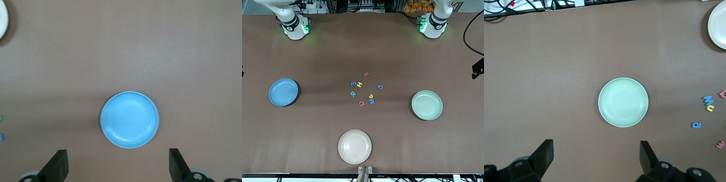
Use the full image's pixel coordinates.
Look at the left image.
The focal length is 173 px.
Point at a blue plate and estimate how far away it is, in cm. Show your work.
Pixel: (129, 120)
Opposite edges: (100, 119), (159, 119)
Size in the image = 159 − 100 = 59 px
Actual size ≈ 20.2 cm
Depth = focal length × actual size ÷ size in the image = 173 × 20.2 ÷ 59 = 59.2 cm
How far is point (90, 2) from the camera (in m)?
0.575
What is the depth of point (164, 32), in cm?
58.9
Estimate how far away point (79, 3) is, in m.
0.575
